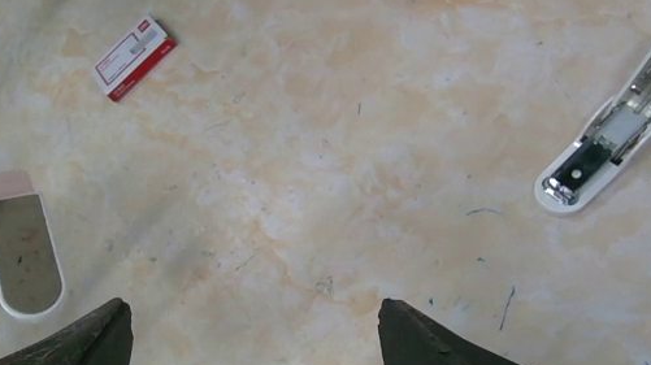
measured fingertip distance to the red-and-white box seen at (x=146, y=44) = 12.6 inches
